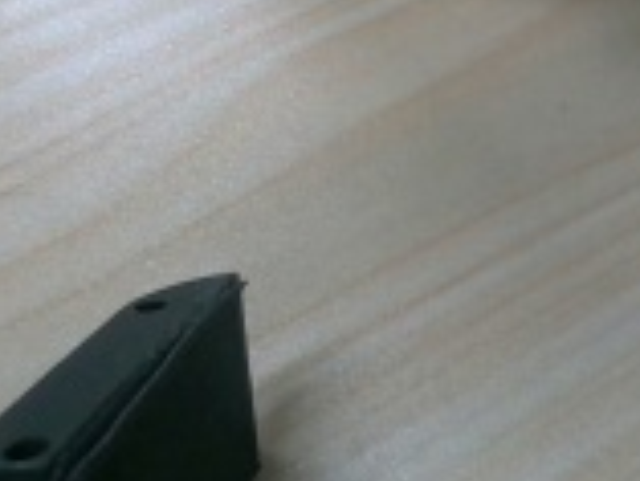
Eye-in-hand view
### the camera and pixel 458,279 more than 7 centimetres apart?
yes

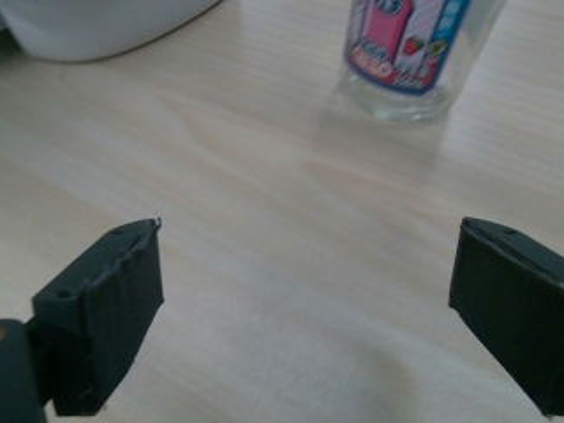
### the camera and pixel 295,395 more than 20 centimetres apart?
no

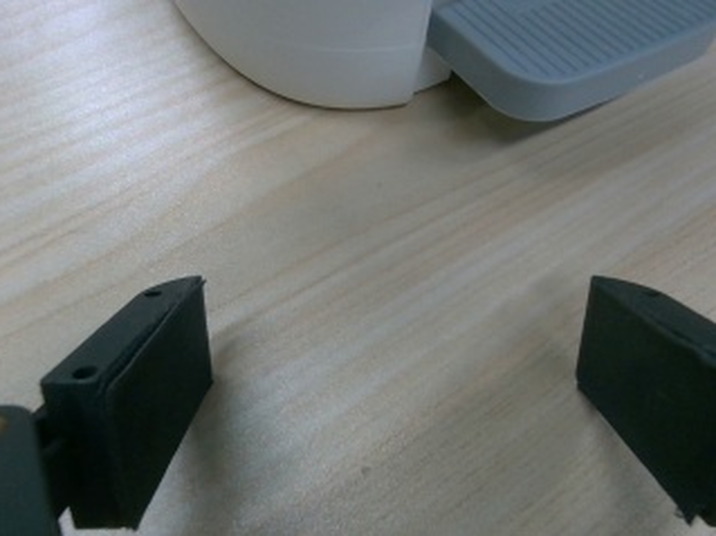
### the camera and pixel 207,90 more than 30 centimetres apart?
no

